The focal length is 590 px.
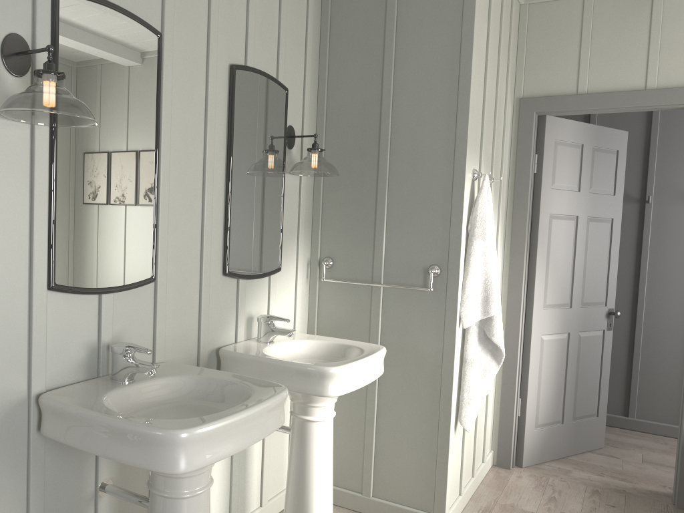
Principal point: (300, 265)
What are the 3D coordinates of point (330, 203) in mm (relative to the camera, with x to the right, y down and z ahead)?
(152, -311, 2947)

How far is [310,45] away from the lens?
9.27ft

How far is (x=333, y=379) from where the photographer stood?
211cm

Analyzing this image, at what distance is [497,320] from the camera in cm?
272

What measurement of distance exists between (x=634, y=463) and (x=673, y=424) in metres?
0.79

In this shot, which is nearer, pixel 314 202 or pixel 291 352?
pixel 291 352

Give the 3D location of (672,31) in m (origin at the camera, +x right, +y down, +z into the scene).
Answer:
(1.93, -1.22, 3.07)

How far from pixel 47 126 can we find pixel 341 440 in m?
2.05

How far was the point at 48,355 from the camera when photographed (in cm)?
169

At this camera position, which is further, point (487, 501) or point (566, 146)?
point (566, 146)

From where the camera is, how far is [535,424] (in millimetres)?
3594

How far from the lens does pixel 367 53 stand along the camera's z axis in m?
2.82

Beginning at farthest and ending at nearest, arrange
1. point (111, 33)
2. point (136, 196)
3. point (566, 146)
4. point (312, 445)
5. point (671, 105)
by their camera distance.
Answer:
point (566, 146), point (671, 105), point (312, 445), point (136, 196), point (111, 33)

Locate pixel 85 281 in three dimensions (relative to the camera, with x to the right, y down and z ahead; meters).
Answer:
(-0.64, 0.05, 1.76)

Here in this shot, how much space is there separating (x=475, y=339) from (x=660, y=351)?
236 centimetres

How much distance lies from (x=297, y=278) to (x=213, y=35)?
1185mm

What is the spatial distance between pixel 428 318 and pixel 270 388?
114 centimetres

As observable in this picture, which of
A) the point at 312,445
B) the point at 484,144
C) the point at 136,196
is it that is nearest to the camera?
the point at 136,196

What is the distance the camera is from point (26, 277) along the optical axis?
5.28 ft

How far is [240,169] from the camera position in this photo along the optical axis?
240 cm

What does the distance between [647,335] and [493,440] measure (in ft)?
5.35

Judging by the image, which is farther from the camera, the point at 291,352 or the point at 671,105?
the point at 671,105

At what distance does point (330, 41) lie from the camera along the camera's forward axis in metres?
2.92
